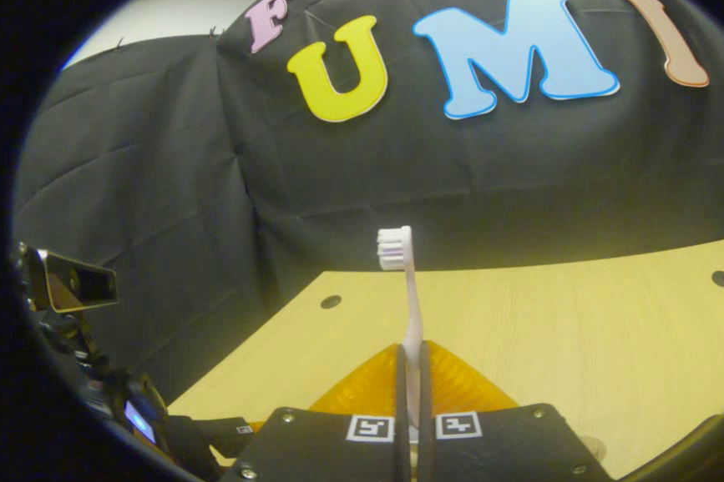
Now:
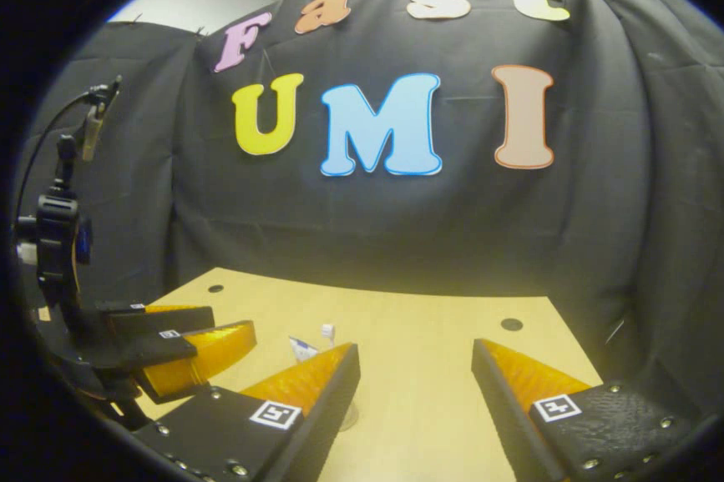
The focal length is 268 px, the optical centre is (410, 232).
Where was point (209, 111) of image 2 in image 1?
[263, 94]
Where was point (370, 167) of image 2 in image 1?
[520, 95]
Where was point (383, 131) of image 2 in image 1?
[523, 50]
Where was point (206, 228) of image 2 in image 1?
[301, 227]
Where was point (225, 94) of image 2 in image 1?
[276, 68]
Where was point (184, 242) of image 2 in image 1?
[278, 250]
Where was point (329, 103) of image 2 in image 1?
[427, 34]
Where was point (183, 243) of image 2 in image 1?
[277, 251]
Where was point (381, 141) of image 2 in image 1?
[525, 61]
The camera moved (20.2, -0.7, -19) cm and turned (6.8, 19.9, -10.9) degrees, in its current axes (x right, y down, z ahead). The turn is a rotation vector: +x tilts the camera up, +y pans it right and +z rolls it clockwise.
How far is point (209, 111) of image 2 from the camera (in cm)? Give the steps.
Match in image 1: (263, 94)
Lens distortion: too large to triangulate
Depth ~ 74.0 cm
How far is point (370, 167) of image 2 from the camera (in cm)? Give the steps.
Match in image 1: (520, 95)
Lens distortion: too large to triangulate
Depth ~ 69.2 cm
